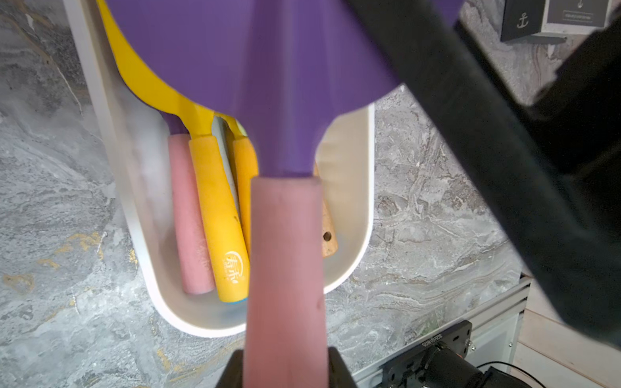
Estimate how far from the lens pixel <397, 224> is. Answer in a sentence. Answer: The distance from the camera to pixel <397, 224> is 33.2 cm.
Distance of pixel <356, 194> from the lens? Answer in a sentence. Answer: Relative to the camera, pixel <356, 194> sits at a depth of 21.2 cm.
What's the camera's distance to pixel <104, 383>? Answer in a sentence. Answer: In this image, the depth of pixel <104, 383> is roughly 18.4 cm.
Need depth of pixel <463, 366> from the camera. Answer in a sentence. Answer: The range from the camera to pixel <463, 366> is 39.0 cm.
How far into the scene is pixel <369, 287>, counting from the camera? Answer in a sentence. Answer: Measured from the camera, pixel <369, 287> is 32.7 cm away.
